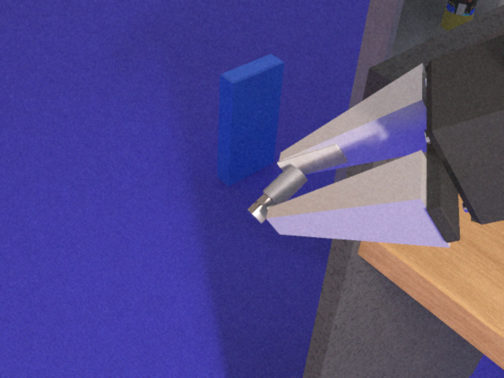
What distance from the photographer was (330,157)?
0.307 meters

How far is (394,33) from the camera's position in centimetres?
110.1

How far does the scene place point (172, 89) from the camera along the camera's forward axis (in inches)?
81.22

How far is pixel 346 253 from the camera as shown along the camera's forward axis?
490 millimetres

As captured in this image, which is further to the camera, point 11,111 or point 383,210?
point 11,111

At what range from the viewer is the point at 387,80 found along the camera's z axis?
38.2cm

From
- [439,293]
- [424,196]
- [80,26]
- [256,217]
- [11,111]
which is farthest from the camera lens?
[80,26]

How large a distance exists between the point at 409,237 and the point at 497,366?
123.9 cm

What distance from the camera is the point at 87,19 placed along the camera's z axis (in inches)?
93.87

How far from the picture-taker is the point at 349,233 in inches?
10.77

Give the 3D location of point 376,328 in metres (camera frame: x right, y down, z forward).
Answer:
(0.130, 0.147, 0.647)

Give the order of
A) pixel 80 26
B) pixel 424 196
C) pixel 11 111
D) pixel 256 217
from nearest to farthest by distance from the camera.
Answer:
pixel 424 196, pixel 256 217, pixel 11 111, pixel 80 26

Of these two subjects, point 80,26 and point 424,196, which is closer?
point 424,196

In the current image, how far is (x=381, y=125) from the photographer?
287mm

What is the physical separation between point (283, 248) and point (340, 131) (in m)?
1.279

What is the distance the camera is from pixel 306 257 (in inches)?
60.87

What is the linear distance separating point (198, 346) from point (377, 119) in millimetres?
1130

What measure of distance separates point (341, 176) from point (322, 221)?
1.310 meters

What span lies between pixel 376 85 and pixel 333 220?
15.1 centimetres

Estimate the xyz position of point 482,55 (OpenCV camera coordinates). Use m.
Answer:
(0.092, -0.053, 0.247)

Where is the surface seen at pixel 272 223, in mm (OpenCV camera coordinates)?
(10, 16, 294)

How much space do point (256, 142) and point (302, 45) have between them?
786 millimetres
